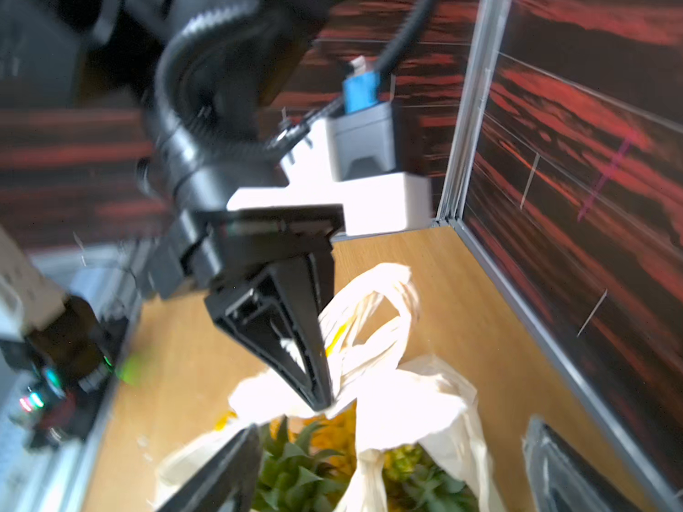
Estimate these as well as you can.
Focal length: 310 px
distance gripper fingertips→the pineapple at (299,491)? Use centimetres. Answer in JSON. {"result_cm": 20.2}
